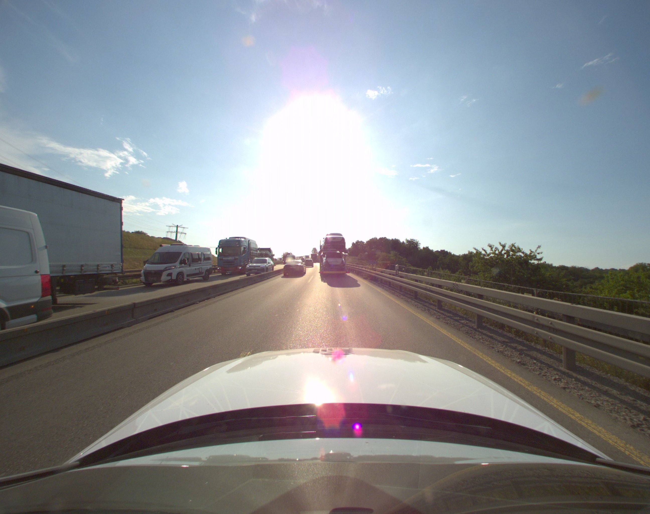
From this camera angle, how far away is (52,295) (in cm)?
494

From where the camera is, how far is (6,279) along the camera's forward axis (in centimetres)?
422

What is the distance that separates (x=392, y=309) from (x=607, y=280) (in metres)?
25.0

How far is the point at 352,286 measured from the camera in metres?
13.3

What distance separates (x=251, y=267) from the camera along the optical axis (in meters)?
21.9

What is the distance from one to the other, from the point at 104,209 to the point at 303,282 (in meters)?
9.91

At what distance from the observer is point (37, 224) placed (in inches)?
188

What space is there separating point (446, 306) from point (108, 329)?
906 cm

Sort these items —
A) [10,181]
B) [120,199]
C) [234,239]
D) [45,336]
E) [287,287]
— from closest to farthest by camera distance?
[45,336] < [10,181] < [120,199] < [287,287] < [234,239]

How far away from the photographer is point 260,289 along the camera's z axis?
12.1 m

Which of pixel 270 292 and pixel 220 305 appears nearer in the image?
pixel 220 305

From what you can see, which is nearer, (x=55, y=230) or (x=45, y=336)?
(x=45, y=336)

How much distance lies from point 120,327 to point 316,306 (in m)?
4.79

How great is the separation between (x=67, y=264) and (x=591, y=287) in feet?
104

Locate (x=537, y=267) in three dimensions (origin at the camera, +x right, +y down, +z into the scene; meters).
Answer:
(13.35, 0.73, 15.65)

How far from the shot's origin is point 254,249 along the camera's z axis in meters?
29.2

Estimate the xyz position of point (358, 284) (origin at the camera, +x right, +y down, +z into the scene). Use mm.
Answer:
(1682, 1678, 14219)

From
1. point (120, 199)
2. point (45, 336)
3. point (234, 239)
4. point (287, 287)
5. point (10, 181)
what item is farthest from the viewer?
point (234, 239)

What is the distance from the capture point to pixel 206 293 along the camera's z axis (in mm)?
9360

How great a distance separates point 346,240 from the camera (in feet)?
64.9

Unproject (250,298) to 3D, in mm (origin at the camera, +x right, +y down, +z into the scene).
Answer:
(-3064, 1645, 9450)

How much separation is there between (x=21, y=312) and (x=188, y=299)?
371 centimetres

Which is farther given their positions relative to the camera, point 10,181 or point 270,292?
point 270,292
